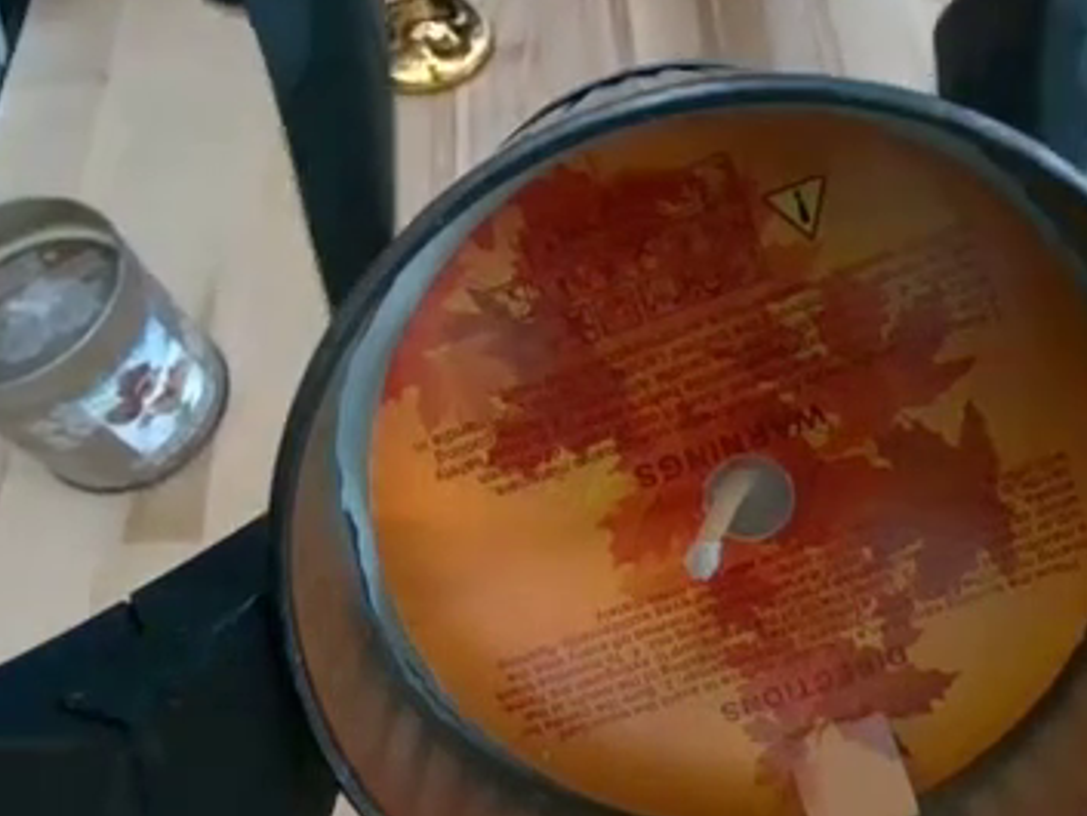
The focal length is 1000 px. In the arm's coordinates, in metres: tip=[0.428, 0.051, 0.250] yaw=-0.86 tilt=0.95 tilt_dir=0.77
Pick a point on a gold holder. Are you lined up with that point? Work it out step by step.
Gold holder: pixel (435, 26)
Spot straight below the gripper: (749, 506)
Offset right in the picture ≈ -0.135 m
Offset up in the picture ≈ 0.352 m
Picture right, in the arm's axes = (cos(yaw), sin(yaw)) = (cos(-0.86), sin(-0.86)) = (0.652, -0.758)
Picture up, in the arm's axes = (-sin(yaw), cos(yaw)) = (0.758, 0.652)
Move = offset right · picture right + offset up · picture up = -0.135 · (0.652, -0.758) + 0.352 · (0.758, 0.652) = (0.179, 0.332) m
New position = tip + move = (0.428, 0.051) + (0.179, 0.332) = (0.607, 0.383) m
Length of the move = √(0.179² + 0.332²) = 0.377 m
Lined up (within 0.02 m)? 0.377 ≥ 0.02, so no
